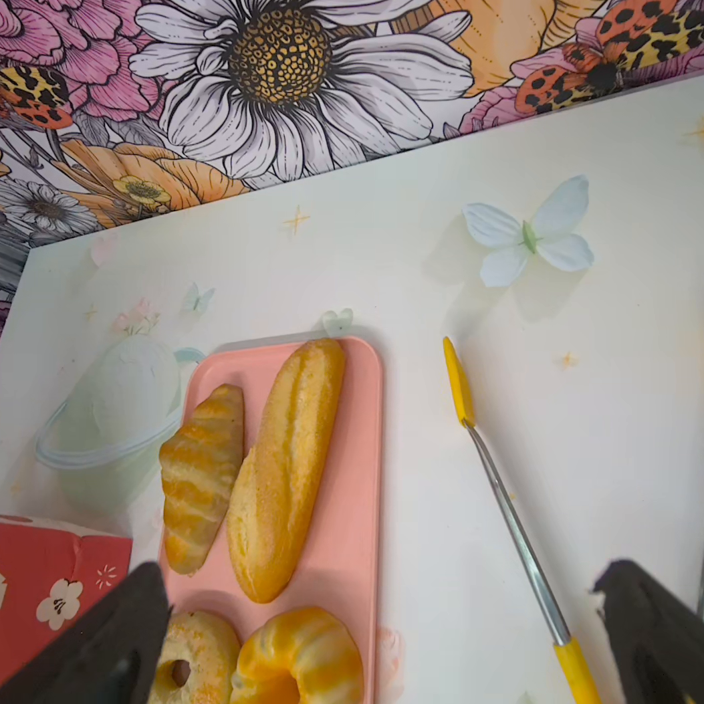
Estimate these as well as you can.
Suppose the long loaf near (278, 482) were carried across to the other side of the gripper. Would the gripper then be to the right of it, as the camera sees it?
no
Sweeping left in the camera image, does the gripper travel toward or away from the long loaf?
toward
